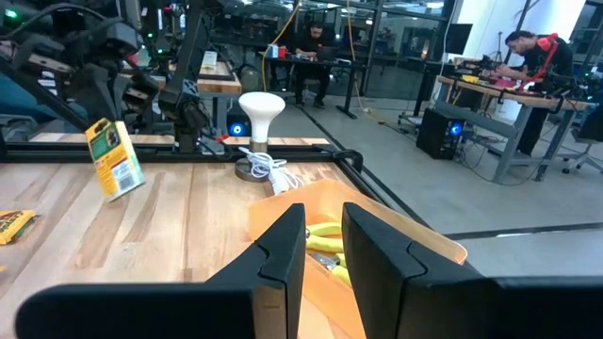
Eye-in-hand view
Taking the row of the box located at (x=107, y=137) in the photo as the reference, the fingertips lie below it.
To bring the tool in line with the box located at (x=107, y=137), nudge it left.
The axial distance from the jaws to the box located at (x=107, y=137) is 0.304 meters.
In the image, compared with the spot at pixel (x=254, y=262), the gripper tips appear higher.
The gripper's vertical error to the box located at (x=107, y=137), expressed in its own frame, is 0.054 meters down.
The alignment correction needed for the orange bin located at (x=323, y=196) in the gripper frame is 0.031 meters to the right and 0.188 meters down.
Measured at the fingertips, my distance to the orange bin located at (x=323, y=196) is 0.442 meters.
